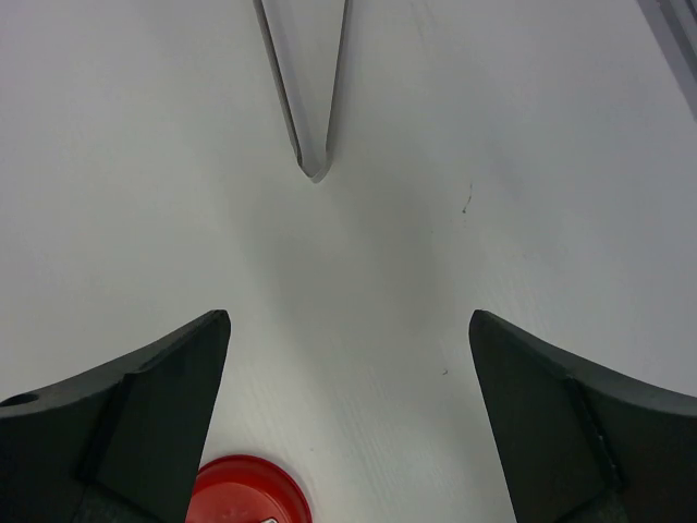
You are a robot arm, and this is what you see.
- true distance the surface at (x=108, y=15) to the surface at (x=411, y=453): 16.9 inches
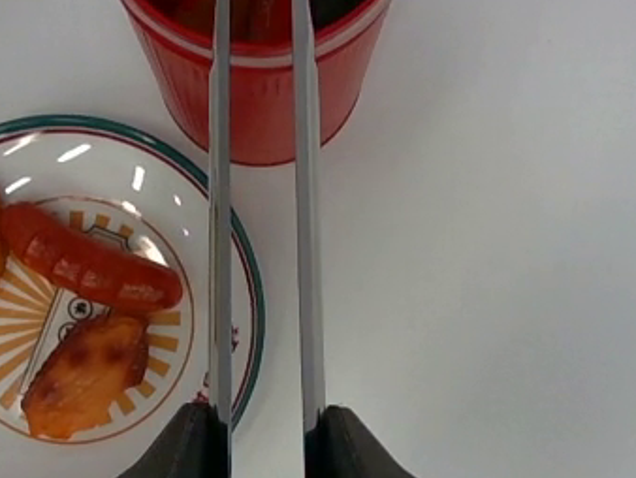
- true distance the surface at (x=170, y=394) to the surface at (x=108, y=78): 6.5 inches
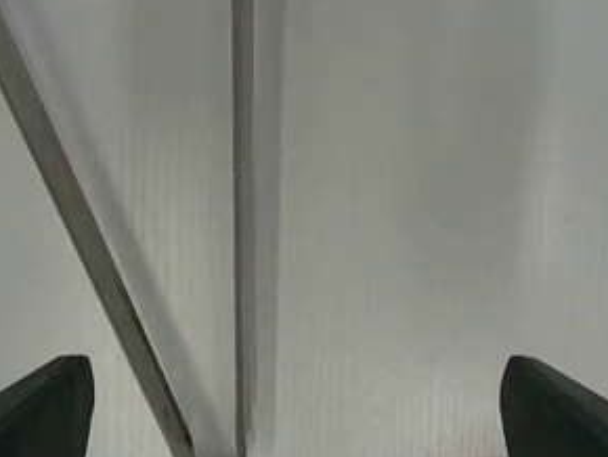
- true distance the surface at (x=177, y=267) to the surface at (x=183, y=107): 2.2 inches
